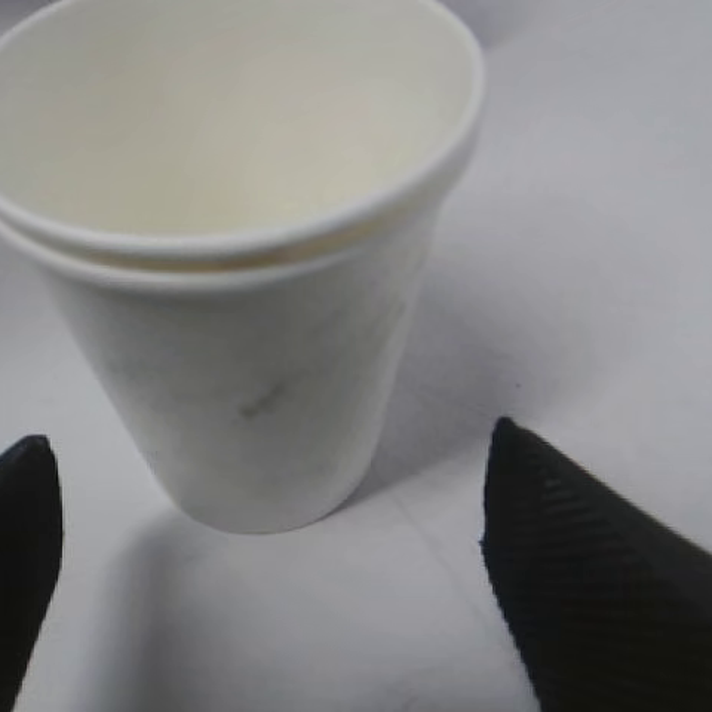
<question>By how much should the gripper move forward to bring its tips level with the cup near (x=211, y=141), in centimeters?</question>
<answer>4.7 cm</answer>
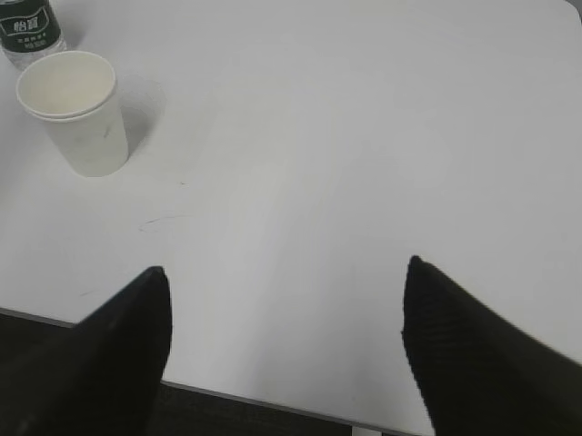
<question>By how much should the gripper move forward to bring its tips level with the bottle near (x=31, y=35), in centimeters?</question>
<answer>37.3 cm</answer>
